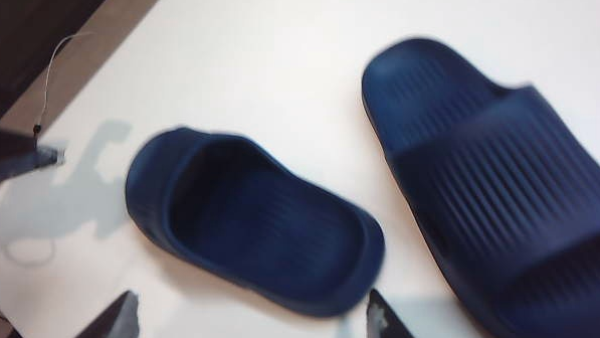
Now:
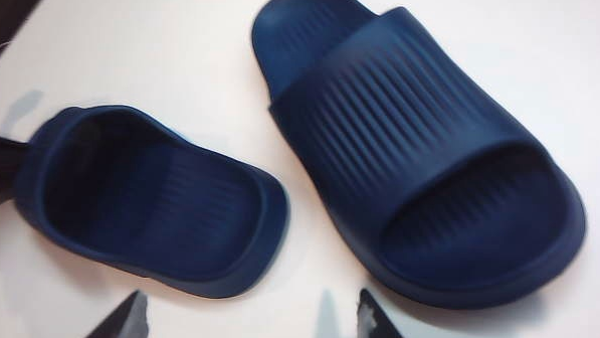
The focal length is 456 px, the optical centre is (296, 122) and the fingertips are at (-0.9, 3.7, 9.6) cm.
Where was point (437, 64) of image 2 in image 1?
[568, 145]
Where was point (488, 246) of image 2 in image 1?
out of view
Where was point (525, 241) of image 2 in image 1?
out of view
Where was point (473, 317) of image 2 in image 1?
out of view
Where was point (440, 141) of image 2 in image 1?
[568, 216]
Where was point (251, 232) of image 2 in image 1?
[352, 267]
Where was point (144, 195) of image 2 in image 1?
[247, 215]
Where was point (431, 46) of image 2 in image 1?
[562, 128]
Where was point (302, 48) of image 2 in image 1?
[413, 101]
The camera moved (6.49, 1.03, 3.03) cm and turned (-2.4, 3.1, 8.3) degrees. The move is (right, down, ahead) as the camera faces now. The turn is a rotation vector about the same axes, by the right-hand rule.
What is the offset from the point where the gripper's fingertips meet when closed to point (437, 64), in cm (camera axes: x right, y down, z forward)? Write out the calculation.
Same point in image 1: (568, 145)
Lens distortion: small
Without the rotation = (568, 145) rotated by (2.4, -3.1, -8.3) degrees = (535, 89)
Shift in x = 535 - 437 = 98 px
Pixels from centre = 535 - 296 = 239 px
Depth = (focal length × move right - pixels from centre × move ahead) / shift = (456 × 6.49 - 239 × 3.03) / 98 = (2959.44 - 724.17) / 98 = 2235.27 / 98 = 22.8 cm
Right of the camera = (x - centre x) × depth / focal length = (437 - 296) × 22.8 / 456 = 7.1 cm
Down from the camera = (y - centre y) × depth / focal length = (64 - 122) × 22.8 / 456 = -2.9 cm
From the fingertips = (right, down, depth) - fingertips = (7.1, -2.9, 22.8) - (-0.9, 3.7, 9.6) = (8.0, -6.6, 13.2) cm
If I closed now, would that point be between the fingertips? no
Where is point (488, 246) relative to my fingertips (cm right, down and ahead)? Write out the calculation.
Same point in image 1: out of view, so can't triangulate
Estimated depth ≈ 21.4 cm
Right of the camera = (x - centre x) × depth / focal length = (488 - 296) × 21.4 / 456 = 9.0 cm
Down from the camera = (y - centre y) × depth / focal length = (246 - 122) × 21.4 / 456 = 5.8 cm
From the fingertips = (right, down, depth) - fingertips = (9.0, 5.8, 21.4) - (-0.9, 3.7, 9.6) = (9.9, 2.1, 11.8) cm
If I closed now, would that point be between the fingertips? no
